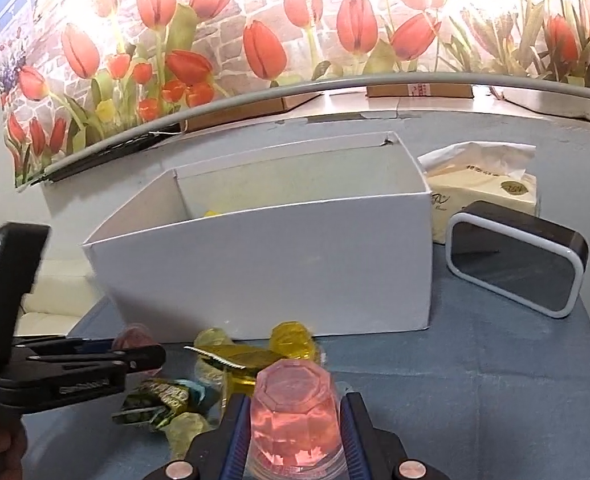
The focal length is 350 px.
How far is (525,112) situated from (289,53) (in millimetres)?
389

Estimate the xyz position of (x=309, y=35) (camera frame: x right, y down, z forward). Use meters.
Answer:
(0.022, -0.313, 0.466)

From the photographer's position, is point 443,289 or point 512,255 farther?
point 443,289

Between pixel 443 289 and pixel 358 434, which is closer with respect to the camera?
pixel 358 434

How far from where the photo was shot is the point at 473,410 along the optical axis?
0.631 feet

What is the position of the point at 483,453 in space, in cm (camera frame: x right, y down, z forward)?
(11.9, 12.4, 16.2)

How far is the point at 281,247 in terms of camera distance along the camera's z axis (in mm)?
247

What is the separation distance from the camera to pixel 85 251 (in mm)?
272

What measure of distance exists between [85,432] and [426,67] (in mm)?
607

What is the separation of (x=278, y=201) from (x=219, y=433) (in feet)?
1.231

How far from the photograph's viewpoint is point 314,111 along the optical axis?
574 millimetres

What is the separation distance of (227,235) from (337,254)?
0.079 m

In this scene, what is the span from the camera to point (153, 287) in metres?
0.280

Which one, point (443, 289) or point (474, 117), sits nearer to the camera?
point (443, 289)

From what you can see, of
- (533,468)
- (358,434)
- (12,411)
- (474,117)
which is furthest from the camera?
(474,117)

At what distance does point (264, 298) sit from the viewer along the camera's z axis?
0.271 m

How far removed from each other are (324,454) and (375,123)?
0.497 meters

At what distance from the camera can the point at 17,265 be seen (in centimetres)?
14.2

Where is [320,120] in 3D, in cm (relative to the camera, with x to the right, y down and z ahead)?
(4.0, -19.3, 54.1)

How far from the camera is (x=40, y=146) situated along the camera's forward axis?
2.159 ft

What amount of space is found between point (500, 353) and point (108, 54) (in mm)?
738

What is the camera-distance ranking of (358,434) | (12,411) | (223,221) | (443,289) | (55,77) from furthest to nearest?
(55,77) > (443,289) > (223,221) > (12,411) > (358,434)

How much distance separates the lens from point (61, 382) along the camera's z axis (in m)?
0.145
